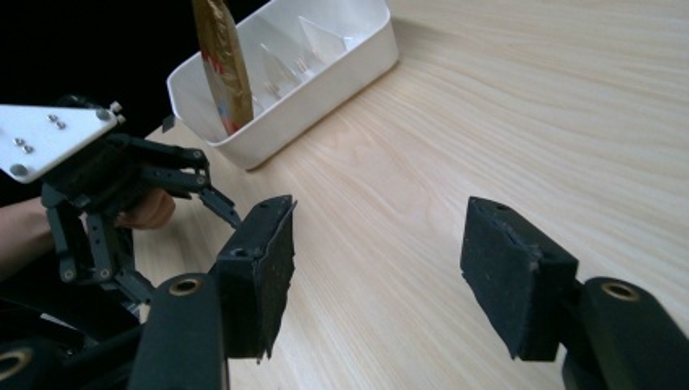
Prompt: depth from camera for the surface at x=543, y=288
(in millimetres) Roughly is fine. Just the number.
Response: 70

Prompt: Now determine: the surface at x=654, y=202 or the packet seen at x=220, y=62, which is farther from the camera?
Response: packet seen at x=220, y=62

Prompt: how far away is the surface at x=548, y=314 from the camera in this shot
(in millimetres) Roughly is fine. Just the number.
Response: 72

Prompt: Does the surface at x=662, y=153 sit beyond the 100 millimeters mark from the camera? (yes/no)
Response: Yes

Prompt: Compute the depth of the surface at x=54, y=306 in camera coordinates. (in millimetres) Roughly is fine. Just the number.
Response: 494

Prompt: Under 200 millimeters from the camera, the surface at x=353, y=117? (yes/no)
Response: No

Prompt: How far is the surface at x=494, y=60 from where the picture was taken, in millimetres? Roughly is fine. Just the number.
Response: 320

